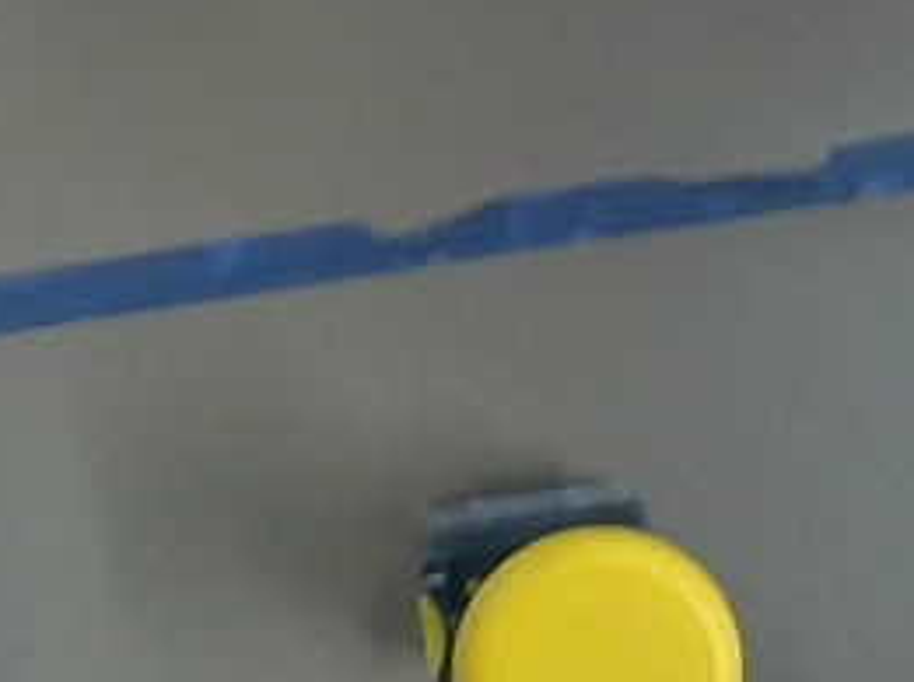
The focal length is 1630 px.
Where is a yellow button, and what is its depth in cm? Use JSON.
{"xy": [593, 676], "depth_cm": 21.2}
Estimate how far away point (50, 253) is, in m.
0.276
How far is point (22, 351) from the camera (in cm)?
27.7
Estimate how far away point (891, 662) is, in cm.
29.2
